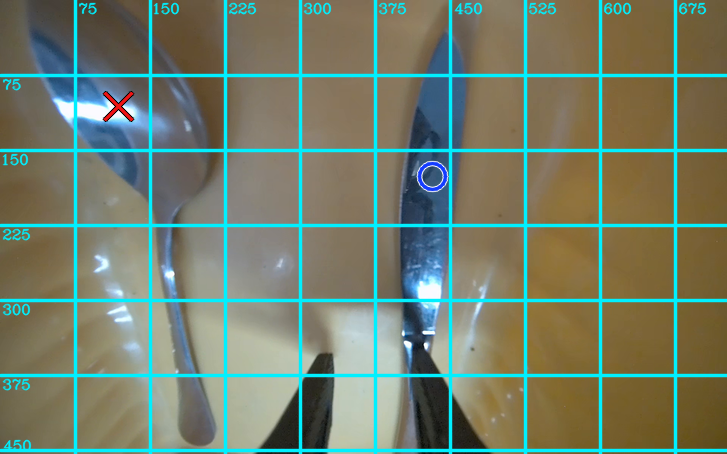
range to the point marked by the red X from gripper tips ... 9.9 cm
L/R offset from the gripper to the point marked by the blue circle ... 1.9 cm right
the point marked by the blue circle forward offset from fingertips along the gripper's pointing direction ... 0.9 cm
